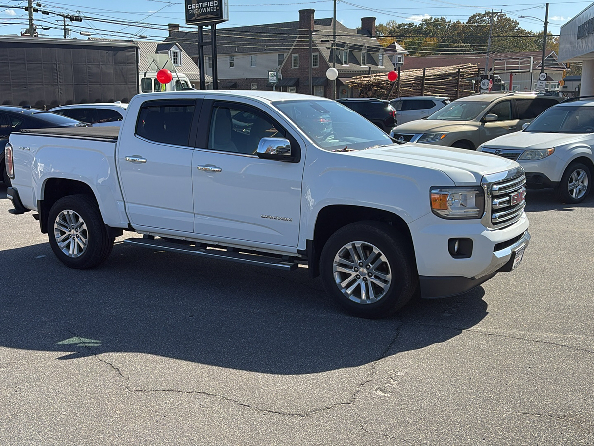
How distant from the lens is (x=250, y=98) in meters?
6.15

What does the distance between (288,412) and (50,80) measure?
75.9 ft

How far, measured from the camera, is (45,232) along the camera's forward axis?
7.45 m

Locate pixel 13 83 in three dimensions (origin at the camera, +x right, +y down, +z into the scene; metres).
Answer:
(-10.38, -5.11, 23.45)

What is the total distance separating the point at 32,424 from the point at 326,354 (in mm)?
2055

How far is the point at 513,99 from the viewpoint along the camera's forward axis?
15.5m

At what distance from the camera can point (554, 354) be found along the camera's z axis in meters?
4.73

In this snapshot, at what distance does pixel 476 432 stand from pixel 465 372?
836 mm

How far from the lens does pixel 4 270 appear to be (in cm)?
725

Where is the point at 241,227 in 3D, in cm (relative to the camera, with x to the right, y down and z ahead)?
(-52, 4, 604)

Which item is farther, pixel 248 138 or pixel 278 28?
pixel 278 28

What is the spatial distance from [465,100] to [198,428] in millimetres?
13848

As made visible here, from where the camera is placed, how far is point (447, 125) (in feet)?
48.2

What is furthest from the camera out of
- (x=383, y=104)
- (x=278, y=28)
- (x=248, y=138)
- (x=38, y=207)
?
(x=278, y=28)

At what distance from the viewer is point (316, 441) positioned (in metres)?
3.57

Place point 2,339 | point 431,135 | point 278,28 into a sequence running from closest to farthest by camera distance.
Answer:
point 2,339 → point 431,135 → point 278,28

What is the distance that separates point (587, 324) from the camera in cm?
536

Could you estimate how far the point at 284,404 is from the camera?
400 centimetres

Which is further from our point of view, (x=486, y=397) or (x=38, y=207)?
(x=38, y=207)

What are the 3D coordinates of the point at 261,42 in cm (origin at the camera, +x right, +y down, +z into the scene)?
(-359, -1800, 6413)

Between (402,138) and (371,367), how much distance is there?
1081cm

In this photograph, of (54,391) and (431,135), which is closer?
(54,391)

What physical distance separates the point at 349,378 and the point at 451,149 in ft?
9.28
